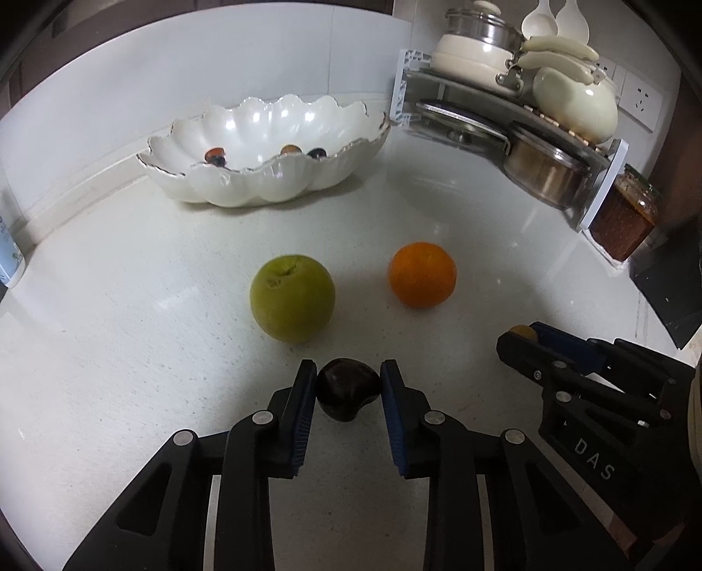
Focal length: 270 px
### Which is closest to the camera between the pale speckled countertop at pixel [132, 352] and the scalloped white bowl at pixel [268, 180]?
The pale speckled countertop.

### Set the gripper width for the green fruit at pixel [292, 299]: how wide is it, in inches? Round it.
2 in.

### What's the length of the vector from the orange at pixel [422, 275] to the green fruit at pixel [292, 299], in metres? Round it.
0.08 m.

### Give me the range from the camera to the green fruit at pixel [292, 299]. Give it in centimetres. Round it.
13 cm.

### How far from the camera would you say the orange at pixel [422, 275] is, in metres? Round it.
0.16 m.

